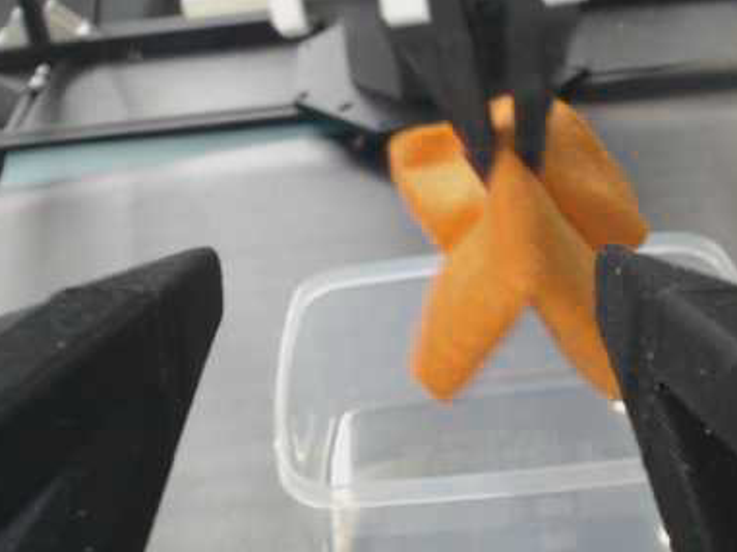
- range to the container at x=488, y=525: 45 cm.
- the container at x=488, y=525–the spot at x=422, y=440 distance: 10 cm.
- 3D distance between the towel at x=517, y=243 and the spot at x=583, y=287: 2 cm.
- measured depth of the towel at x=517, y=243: 37 cm.
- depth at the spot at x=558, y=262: 37 cm.
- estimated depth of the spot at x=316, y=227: 69 cm.
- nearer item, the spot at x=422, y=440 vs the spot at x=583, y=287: The spot at x=583, y=287.
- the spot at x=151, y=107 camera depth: 83 cm.
